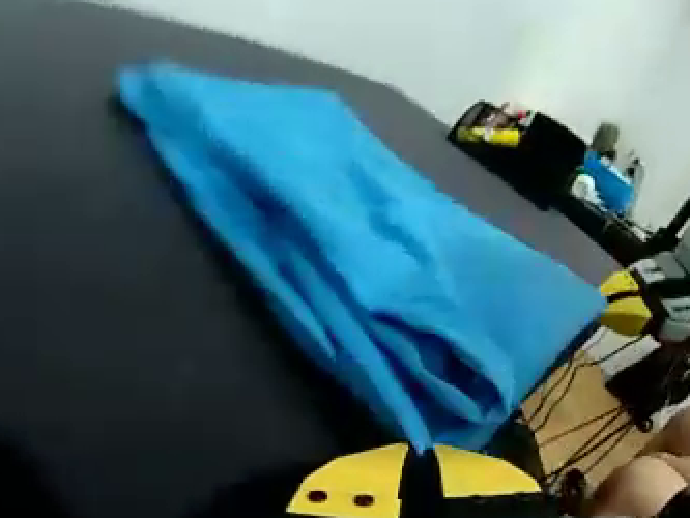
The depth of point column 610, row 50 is 122.3 cm.
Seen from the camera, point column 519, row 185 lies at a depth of 72.3 cm.
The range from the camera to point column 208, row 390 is 13.4 cm.
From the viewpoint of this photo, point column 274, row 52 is 65.4 cm away.
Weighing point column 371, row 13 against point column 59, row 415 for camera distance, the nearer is point column 59, row 415.
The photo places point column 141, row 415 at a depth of 11.3 cm.
